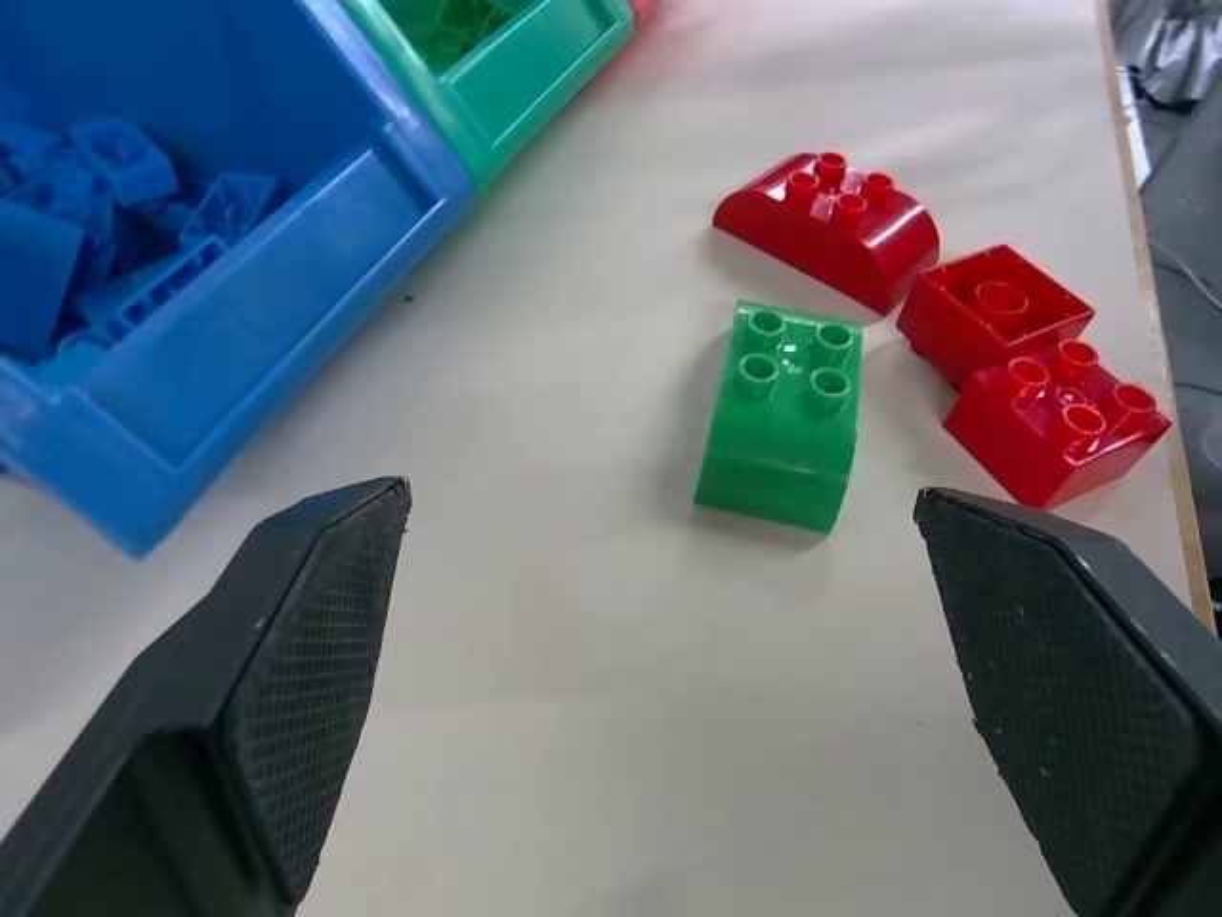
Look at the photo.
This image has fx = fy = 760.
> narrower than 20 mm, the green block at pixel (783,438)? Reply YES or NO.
NO
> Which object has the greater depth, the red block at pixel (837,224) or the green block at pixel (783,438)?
The red block
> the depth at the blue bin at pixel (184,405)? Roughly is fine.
Approximately 145 mm
